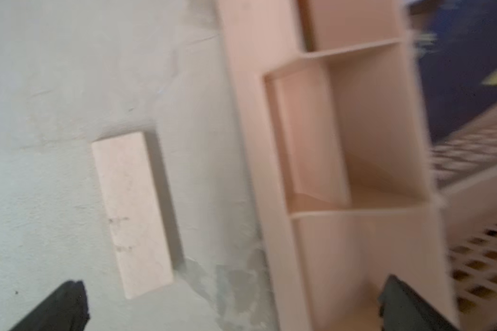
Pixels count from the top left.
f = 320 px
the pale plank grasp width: 3.0 centimeters.
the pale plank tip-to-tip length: 8.8 centimeters.
